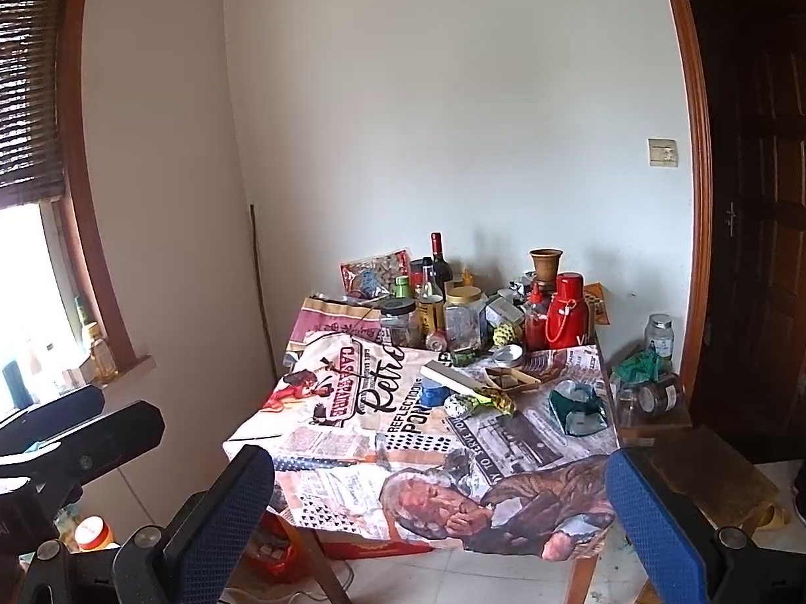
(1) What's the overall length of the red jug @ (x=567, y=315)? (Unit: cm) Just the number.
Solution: 17.1
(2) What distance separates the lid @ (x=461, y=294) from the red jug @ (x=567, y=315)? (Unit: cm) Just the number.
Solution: 26.6
